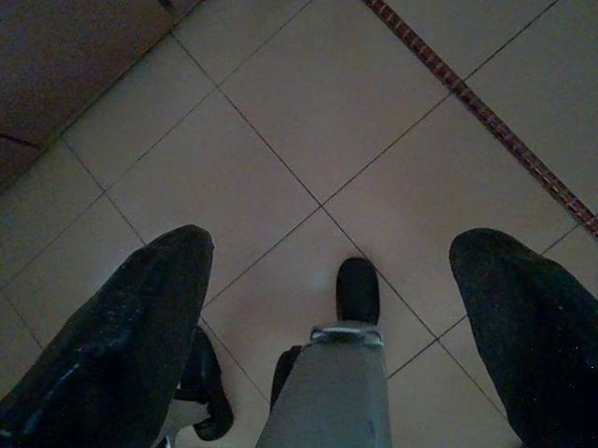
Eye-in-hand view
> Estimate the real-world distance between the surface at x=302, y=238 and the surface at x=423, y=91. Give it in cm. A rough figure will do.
Just about 33 cm.
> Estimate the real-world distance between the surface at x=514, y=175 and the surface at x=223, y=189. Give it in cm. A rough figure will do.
Just about 50 cm.
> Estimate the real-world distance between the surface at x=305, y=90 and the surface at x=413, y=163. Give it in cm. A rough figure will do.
Just about 23 cm.
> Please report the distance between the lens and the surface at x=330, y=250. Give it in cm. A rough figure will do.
It's roughly 67 cm from the lens.
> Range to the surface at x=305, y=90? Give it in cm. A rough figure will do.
Looks like 68 cm.
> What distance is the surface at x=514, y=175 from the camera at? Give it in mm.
I'd estimate 621 mm.
